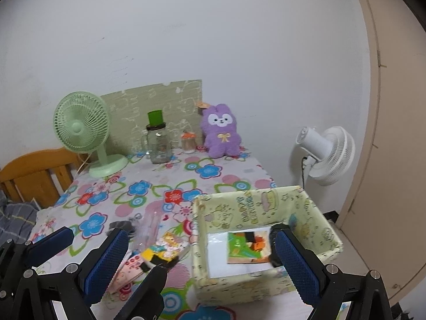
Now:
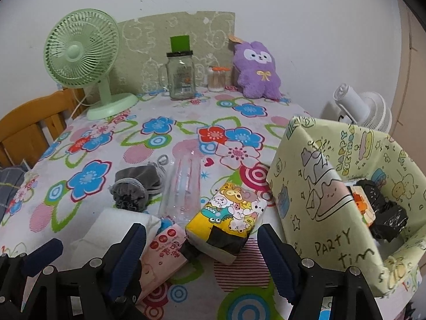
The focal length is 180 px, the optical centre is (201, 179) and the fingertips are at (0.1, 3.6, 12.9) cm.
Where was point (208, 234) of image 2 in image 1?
[150, 258]
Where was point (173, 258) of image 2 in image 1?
[136, 269]
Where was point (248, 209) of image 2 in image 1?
[175, 247]
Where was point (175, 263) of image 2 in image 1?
[137, 272]
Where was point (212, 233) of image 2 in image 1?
[153, 257]
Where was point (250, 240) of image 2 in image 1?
[178, 264]
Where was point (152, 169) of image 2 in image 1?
[129, 223]
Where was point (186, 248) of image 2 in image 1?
[142, 265]
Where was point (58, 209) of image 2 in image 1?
[74, 242]
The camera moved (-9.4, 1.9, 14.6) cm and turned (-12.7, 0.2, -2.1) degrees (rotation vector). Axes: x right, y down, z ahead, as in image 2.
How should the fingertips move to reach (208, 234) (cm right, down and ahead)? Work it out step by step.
In image 1: (150, 258)
Lens distortion: too large to triangulate
Estimated depth ~ 14.5 cm
Right of the camera ~ 0.6 cm
Down from the camera ~ 4.6 cm
From the fingertips = (right, down, depth) - fingertips = (0.6, 4.6, 14.5) - (0.1, 3.6, 12.9) = (0.5, 1.0, 1.6) cm
Between the fingers? maybe
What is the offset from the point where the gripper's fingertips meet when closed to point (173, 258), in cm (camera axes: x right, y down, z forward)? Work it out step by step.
In image 1: (136, 269)
Lens distortion: too large to triangulate
Estimated depth ~ 14.7 cm
Right of the camera ~ -2.4 cm
Down from the camera ~ 7.0 cm
From the fingertips = (right, down, depth) - fingertips = (-2.4, 7.0, 14.7) - (0.1, 3.6, 12.9) = (-2.5, 3.4, 1.8) cm
Between the fingers? no
